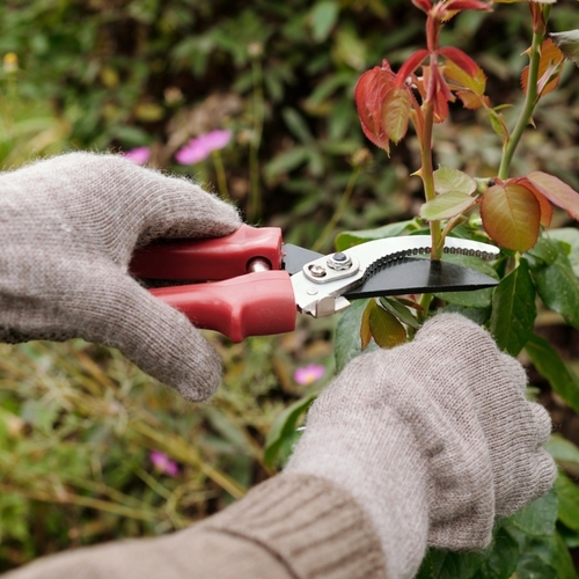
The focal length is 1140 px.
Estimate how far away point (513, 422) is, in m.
0.426
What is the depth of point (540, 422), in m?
0.436
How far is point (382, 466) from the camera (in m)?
0.390
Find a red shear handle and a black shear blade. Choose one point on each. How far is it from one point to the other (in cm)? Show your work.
Red shear handle: at (209, 256), depth: about 45.0 cm
Black shear blade: at (420, 279), depth: about 43.2 cm
Gap across the image: about 8.2 cm
Depth gap = 45.0 - 43.2 = 1.8 cm
Straight-line distance = sqrt(gap across the image^2 + depth gap^2) = sqrt(8.2^2 + 1.8^2) = 8.4 cm
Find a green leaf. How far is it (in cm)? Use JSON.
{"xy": [513, 309], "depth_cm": 46.4}
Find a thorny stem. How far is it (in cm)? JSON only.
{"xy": [430, 176], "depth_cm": 43.4}
